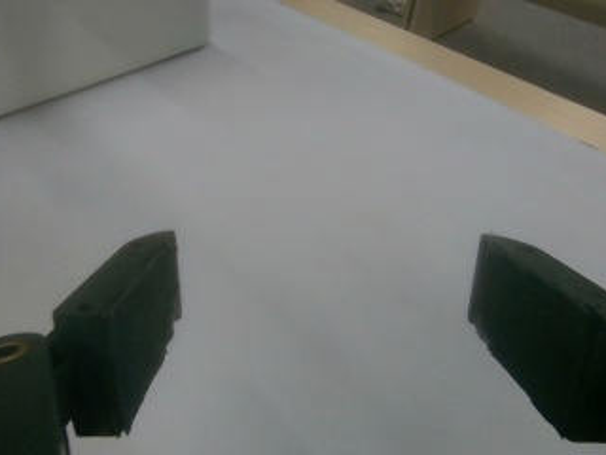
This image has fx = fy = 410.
Work out how far the spot at pixel 224,63 is from the camera's viewpoint.
Answer: ~38 centimetres
what is distance of the spot at pixel 205,435 to the camera
Answer: ~18 centimetres
Say how far the bin seen at 29,57 is from the spot at pixel 224,63.
Answer: ~16 centimetres
Measured from the camera, is the spot at pixel 555,84 farther than the bin seen at 29,57? True or false?
Answer: true
Find the depth of the spot at pixel 368,165.
Answer: ~30 centimetres
how far away is the spot at pixel 309,211 from the camera in this shot
Answer: ~26 centimetres
From the camera's viewpoint, is the spot at pixel 444,44 closer in than the spot at pixel 171,361? True or false?
Answer: false
